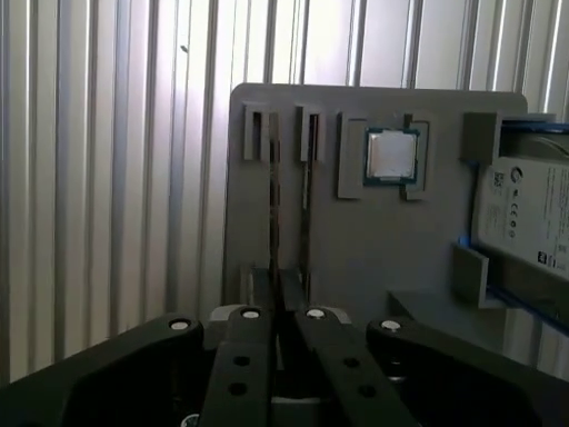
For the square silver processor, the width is 3 cm.
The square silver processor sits 29 cm from the camera.
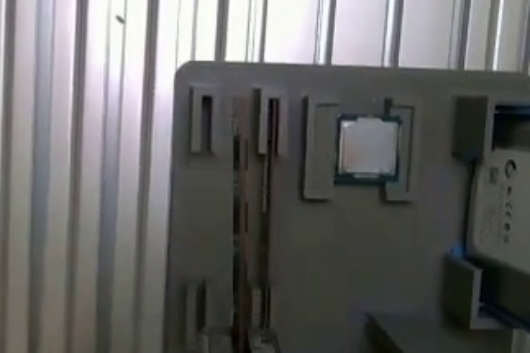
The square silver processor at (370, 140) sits 36 cm from the camera.
